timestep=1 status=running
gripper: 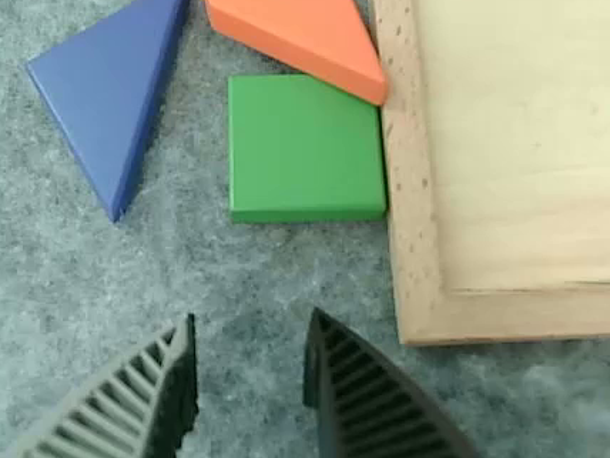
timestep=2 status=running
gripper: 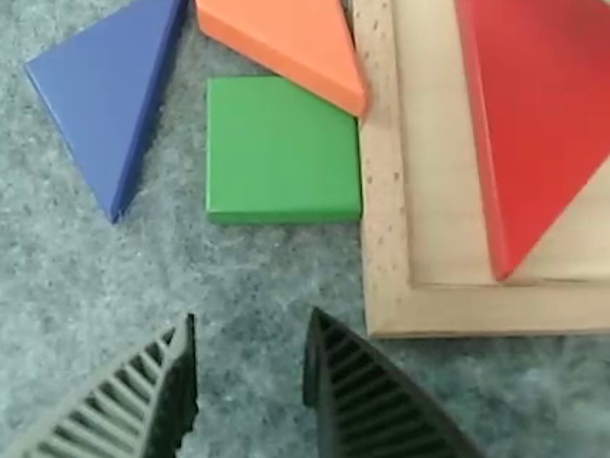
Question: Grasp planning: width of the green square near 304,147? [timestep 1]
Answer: 34 mm

